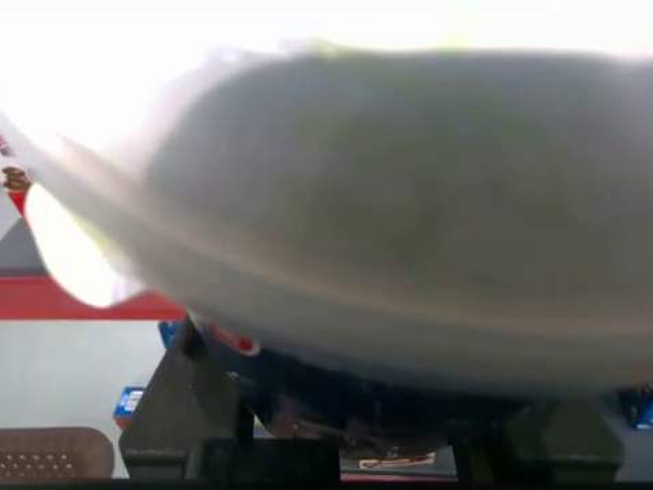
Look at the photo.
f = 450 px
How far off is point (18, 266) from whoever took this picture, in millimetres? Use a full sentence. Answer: Judging by eye, point (18, 266) is 374 millimetres from the camera.
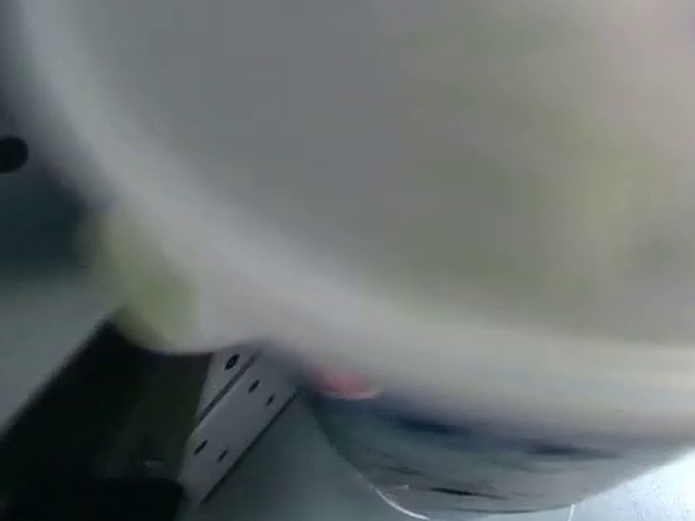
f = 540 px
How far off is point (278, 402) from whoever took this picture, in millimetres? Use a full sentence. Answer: Judging by eye, point (278, 402) is 211 millimetres from the camera.
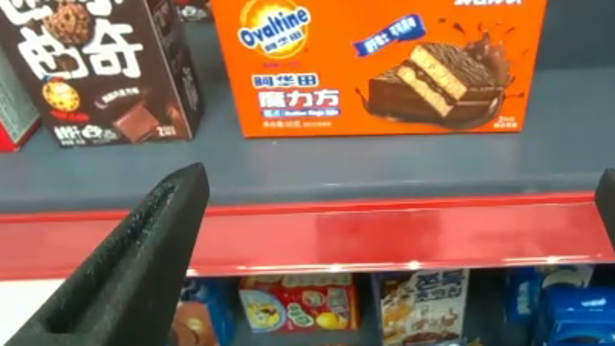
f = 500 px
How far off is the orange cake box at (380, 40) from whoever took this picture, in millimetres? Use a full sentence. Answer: Judging by eye, the orange cake box at (380, 40) is 276 millimetres from the camera.
